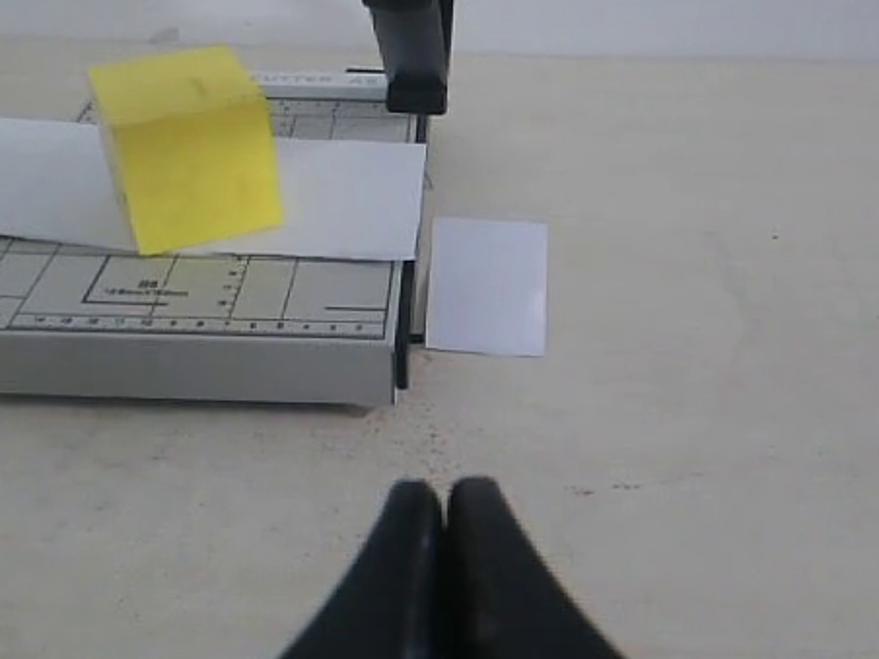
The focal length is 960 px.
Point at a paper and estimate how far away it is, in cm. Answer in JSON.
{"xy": [489, 265], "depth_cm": 46.1}
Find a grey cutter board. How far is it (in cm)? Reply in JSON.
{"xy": [39, 317], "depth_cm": 36.9}
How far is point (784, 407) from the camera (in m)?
0.382
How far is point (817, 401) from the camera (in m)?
0.385
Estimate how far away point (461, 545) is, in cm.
9.8
